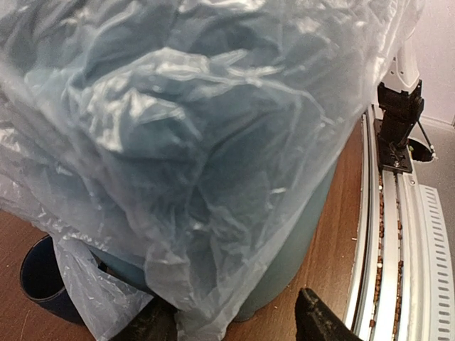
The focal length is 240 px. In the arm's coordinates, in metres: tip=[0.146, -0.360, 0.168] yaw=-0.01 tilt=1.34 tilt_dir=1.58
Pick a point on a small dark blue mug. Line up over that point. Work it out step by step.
Small dark blue mug: pixel (41, 282)
Where the gripper would land: below the image
Error right in the image ≈ -0.236 m
Error up in the image ≈ 0.040 m
Image right, in the arm's axes = (cos(yaw), sin(yaw)) = (cos(-0.01), sin(-0.01)) = (1.000, -0.010)
Image up, in the arm's axes = (-sin(yaw), cos(yaw)) = (0.010, 1.000)
Move = error right × image right + error up × image up = -0.236 × (1.000, -0.010) + 0.040 × (0.010, 1.000) = (-0.236, 0.042) m
Goal = tip + move = (0.146, -0.360) + (-0.236, 0.042) = (-0.090, -0.318) m
Length of the move = √((-0.236)² + 0.042²) = 0.240 m
Lined up to begin with (within 0.02 m)? 0.240 ≥ 0.02, so no
